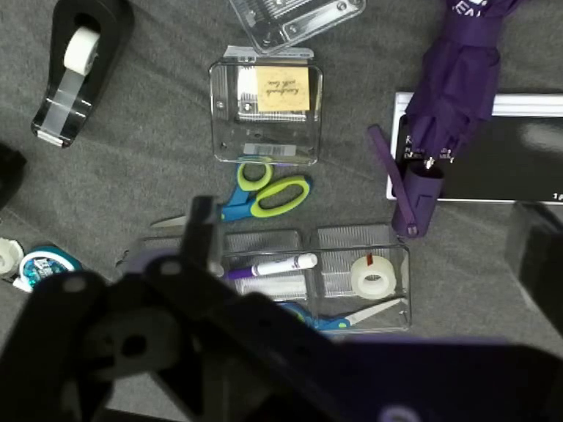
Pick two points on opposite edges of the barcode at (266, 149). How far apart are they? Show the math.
True span ≈ 5.0 cm
Edges: (243, 149), (295, 151)
Apparent span = √((295 − 243)² + (151 − 149)²) = 52 px
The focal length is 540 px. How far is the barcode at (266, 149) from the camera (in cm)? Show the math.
Depth = focal length × true span / apparent span = 540 × 5.0 / 52 = 51.9 cm
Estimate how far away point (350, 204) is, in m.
0.603
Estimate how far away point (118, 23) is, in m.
0.475
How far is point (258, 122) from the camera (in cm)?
52.6
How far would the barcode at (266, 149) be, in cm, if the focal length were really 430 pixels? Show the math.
Depth = focal length × true span / apparent span = 430 × 5.0 / 52 = 41.3 cm
